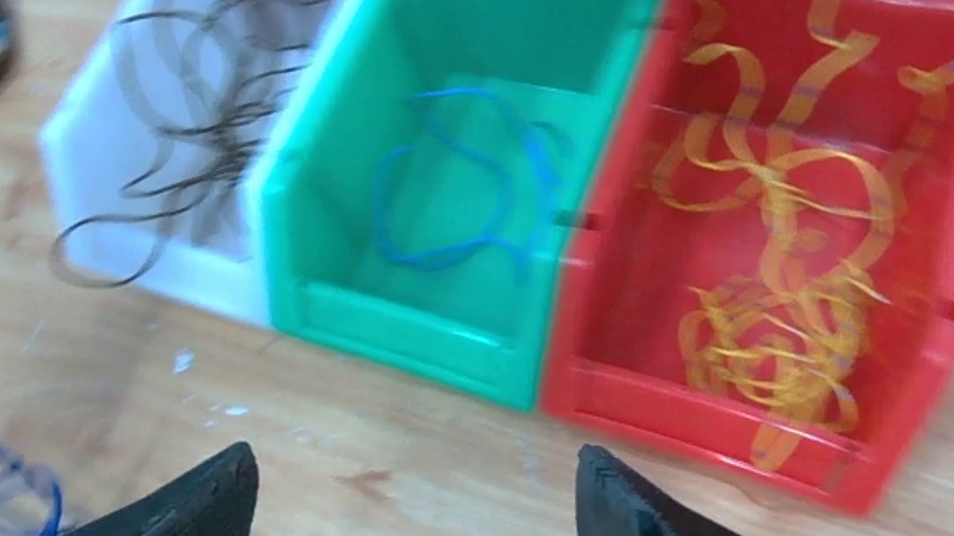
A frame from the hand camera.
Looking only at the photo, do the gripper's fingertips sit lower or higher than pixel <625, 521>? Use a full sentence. The gripper's fingertips are higher in the photo.
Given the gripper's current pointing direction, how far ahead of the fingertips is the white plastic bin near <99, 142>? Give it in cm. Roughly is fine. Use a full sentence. The along-axis distance from the fingertips to the white plastic bin near <99, 142> works out to 22 centimetres.
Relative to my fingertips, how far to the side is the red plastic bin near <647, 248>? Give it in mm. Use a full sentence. The horizontal offset in the image from the tool tip to the red plastic bin near <647, 248> is 93 millimetres to the right.
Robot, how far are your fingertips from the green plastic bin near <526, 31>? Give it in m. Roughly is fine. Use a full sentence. The gap from the gripper tips to the green plastic bin near <526, 31> is around 0.26 metres.
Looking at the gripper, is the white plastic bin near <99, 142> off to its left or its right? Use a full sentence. Relative to the end effector, the white plastic bin near <99, 142> falls on the left.
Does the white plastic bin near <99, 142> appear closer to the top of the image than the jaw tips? Yes.
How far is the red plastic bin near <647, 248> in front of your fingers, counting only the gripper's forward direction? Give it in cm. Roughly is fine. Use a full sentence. The along-axis distance from the fingertips to the red plastic bin near <647, 248> works out to 16 centimetres.
